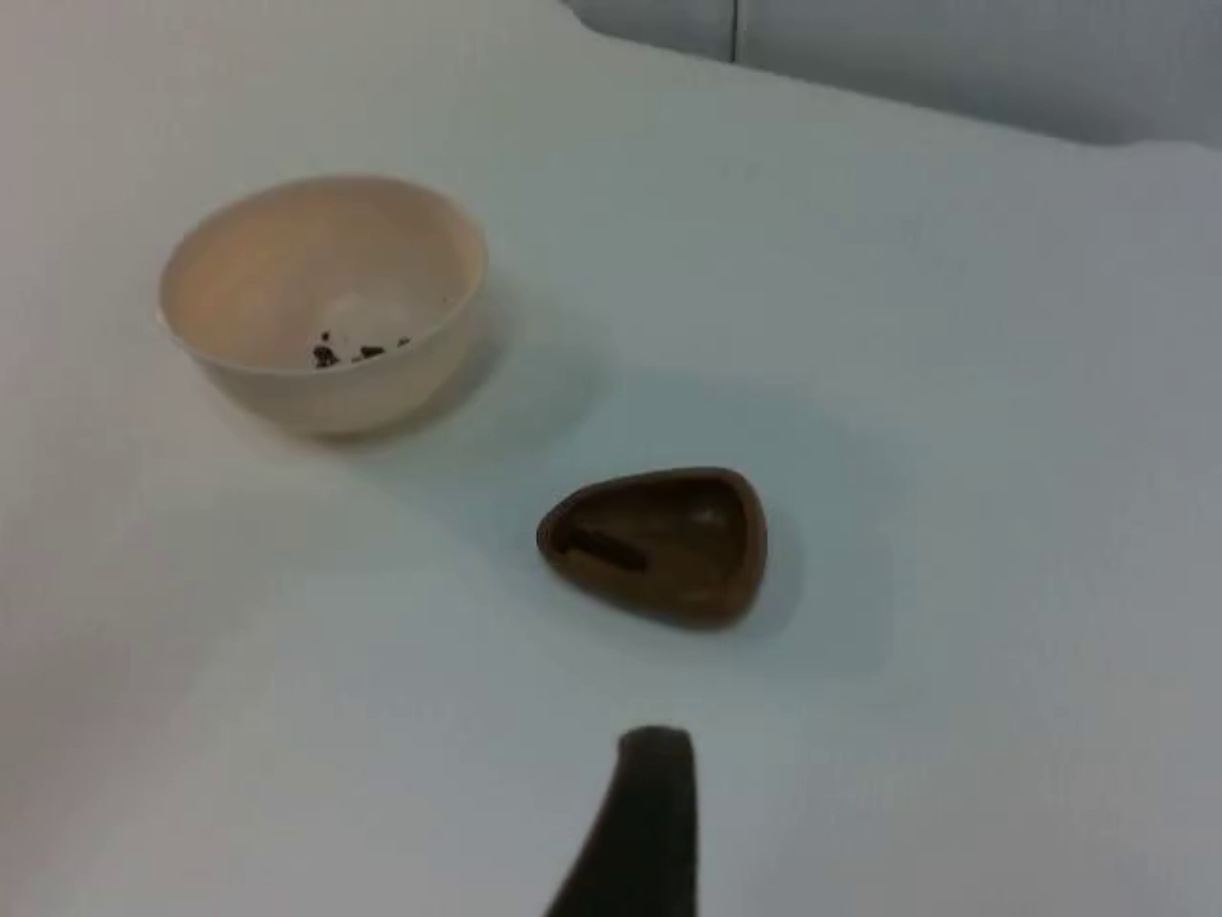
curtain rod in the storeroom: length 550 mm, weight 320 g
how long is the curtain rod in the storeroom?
the curtain rod is 550 mm long.
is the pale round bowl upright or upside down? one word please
upright
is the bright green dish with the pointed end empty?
the dish with the pointed end is brown, not green, and it has a dark piece inside it.
How far off is the object at [659, 545] from the bowl at [327, 298]? In inches, please. Use a full sentence.
The object at [659, 545] lies at a distance from the bowl at [327, 298] of about 9.0 inches.
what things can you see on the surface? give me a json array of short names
["pale round bowl", "dark bits", "brown teardrop-shaped dish", "dark stick-like piece"]
The object at [659, 545] width? In inches, please. Use a full sentence.
The physical width of the object at [659, 545] comes out to 2.4 inches.
Tell me how long the object at [659, 545] is, end to end. In inches, please. Use a full sentence.
The estimated length of the object at [659, 545] is 3.7 inches.
